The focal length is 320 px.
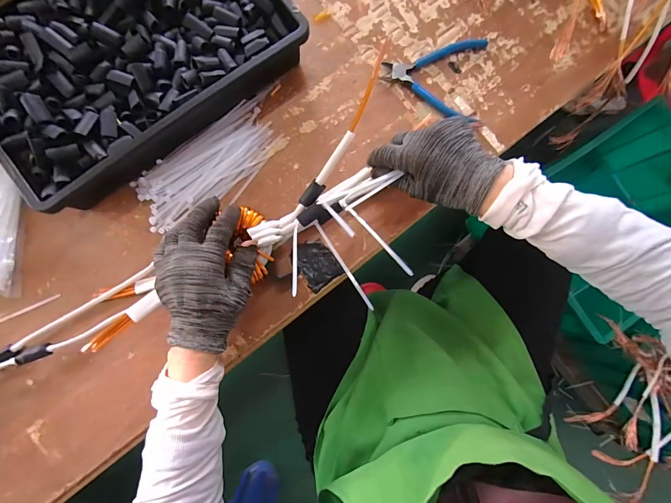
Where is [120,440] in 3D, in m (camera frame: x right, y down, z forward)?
(-0.253, 0.222, 0.374)

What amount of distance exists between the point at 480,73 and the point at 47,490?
0.736 m

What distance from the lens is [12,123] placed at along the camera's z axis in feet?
1.135

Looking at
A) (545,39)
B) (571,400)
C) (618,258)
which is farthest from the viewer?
(571,400)

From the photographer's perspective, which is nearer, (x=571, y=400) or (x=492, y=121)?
(x=492, y=121)

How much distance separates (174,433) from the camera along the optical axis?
0.303 meters

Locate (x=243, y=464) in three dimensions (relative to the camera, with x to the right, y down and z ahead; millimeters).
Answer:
(-302, 701, 1048)

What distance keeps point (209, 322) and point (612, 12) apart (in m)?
0.672

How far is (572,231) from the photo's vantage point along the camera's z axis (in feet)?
0.928

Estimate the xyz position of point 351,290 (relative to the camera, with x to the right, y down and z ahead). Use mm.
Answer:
(25, 61, 500)

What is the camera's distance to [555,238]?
29.2 centimetres

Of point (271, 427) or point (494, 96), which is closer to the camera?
point (494, 96)

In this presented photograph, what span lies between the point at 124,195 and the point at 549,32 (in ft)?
1.999

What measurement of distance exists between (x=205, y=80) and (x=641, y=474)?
100.2 centimetres

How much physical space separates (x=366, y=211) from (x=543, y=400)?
1.279 ft

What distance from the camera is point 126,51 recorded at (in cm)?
38.1

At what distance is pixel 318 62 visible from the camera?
17.06 inches

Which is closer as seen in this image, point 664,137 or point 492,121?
point 492,121

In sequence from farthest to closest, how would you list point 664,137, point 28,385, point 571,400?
point 571,400 → point 664,137 → point 28,385

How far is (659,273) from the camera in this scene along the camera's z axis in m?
0.262

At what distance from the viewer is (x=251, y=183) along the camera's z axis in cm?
41.6

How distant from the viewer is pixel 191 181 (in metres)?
0.405

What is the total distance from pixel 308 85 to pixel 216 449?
1.482ft
